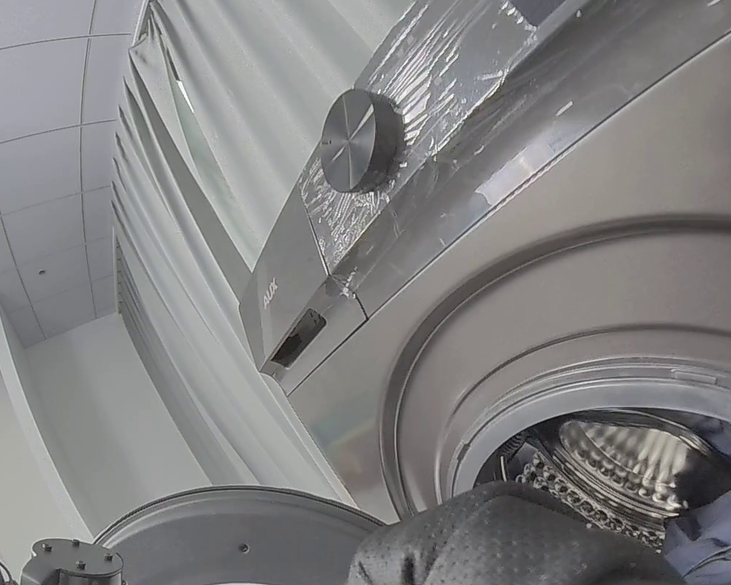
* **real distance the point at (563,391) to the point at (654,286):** 73 mm.
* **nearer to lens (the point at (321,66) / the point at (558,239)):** The point at (558,239).
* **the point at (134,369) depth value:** 3975 mm.
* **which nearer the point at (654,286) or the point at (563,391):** The point at (654,286).
